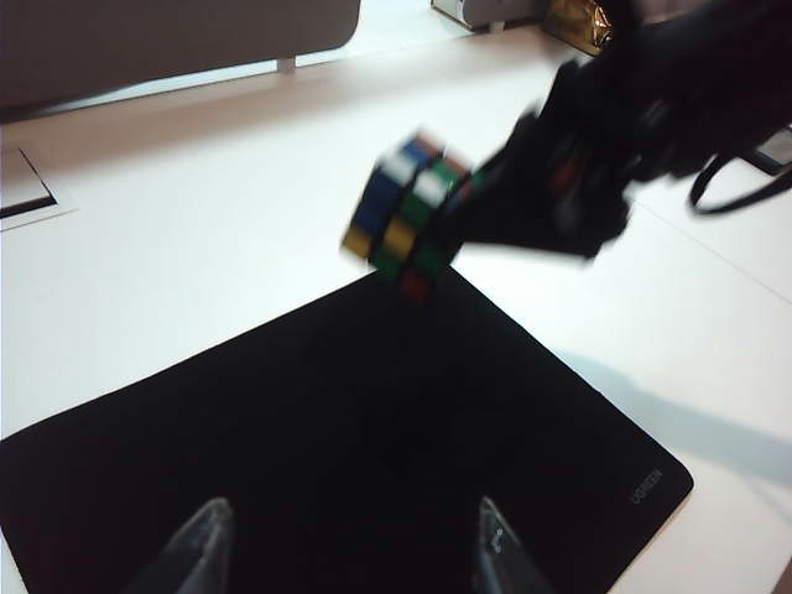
Query: Check whether the end effector's approach axis comes within 0.016 meters of the cube at (x=404, y=227).
Result: nope
Query: Along the approach direction, how far must the gripper still advance to reach the cube at (x=404, y=227), in m?
Result: 0.202
